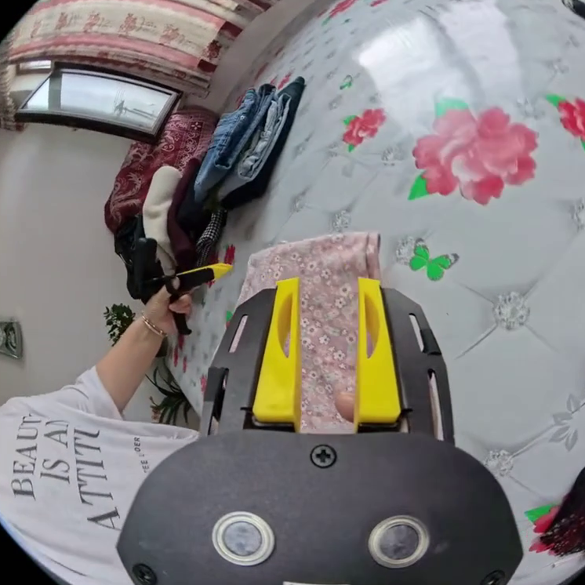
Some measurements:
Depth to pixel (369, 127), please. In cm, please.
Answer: 28.1
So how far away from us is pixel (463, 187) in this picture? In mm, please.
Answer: 175
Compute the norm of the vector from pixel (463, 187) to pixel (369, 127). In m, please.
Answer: 0.197
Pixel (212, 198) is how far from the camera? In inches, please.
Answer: 23.5
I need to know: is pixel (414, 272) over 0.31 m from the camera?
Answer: No.
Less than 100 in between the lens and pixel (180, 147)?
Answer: Yes.
